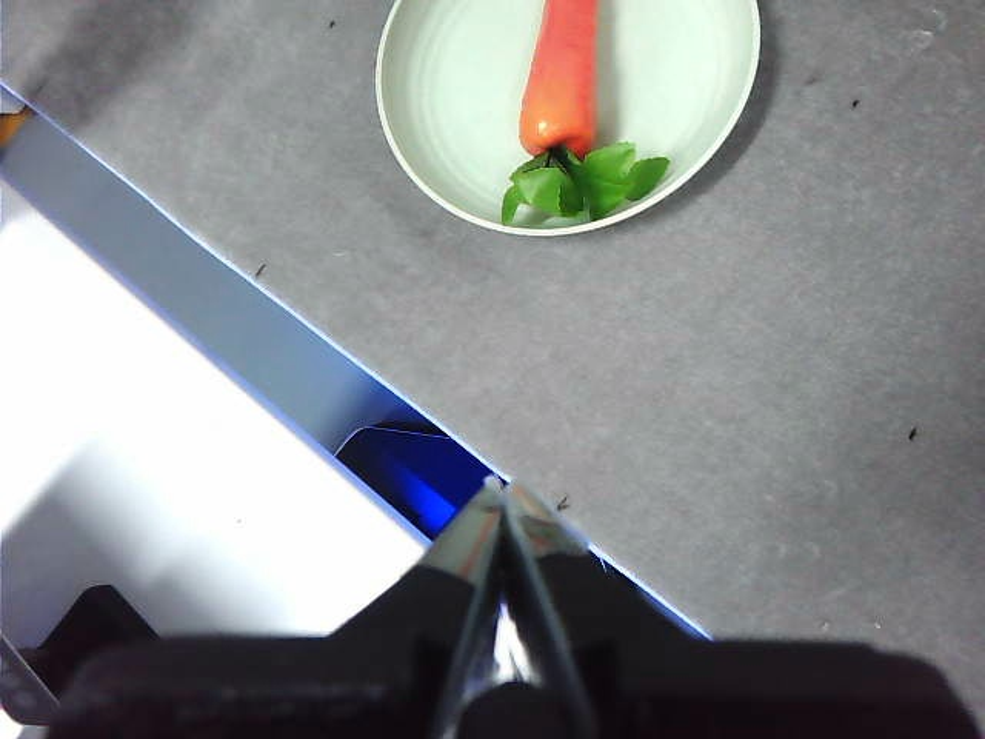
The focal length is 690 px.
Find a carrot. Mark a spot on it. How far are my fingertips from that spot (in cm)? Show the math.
Where the fingertips would meet: at (504, 501), depth ≈ 13.4 cm
Carrot: at (559, 99), depth ≈ 33.9 cm
Forward = object depth − fingertip depth = 33.9 − 13.4 = 20.5 cm
Right of the fingertips ≈ 2.7 cm
Down from the fingertips ≈ -15.7 cm
Distance = √(forward² + right² + down²) = √(20.5² + 2.7² + (-15.7)²) = 26.0 cm
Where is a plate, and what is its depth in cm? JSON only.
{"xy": [679, 60], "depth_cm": 36.8}
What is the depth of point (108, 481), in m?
0.41
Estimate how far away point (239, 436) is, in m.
0.40
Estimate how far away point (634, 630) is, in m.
0.08
